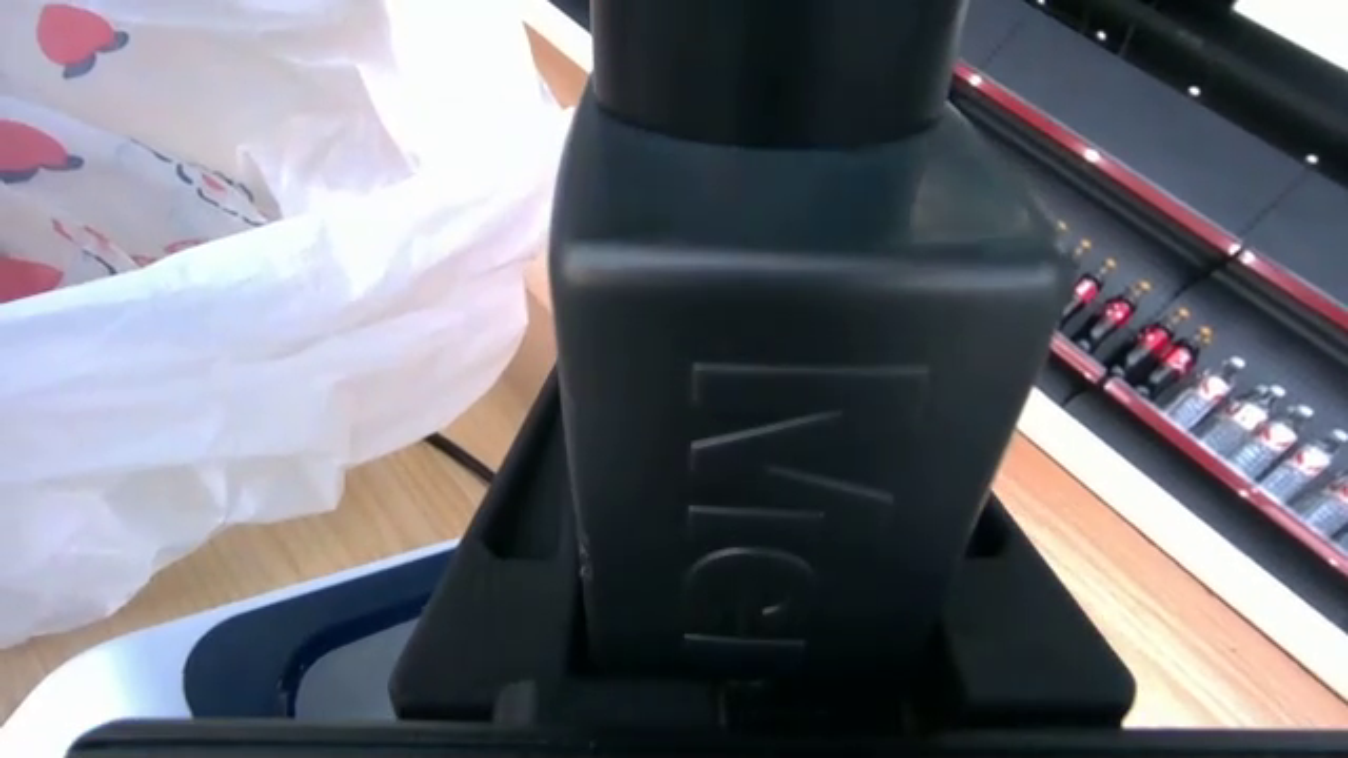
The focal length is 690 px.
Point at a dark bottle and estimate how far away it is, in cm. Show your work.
Pixel: (1117, 312)
Edges: (1081, 348), (1147, 282)
Span in the image = √((1147 - 1081)² + (348 - 282)²) = 93 px
True span ≈ 23.8 cm
Depth = focal length × true span / span in the image = 690 × 23.8 / 93 = 176.6 cm
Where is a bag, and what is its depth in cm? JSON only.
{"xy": [279, 158], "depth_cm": 33.4}
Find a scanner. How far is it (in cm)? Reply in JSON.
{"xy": [746, 580], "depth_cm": 6.6}
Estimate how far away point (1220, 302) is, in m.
1.635
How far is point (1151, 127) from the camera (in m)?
1.697
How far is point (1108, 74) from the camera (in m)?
1.778
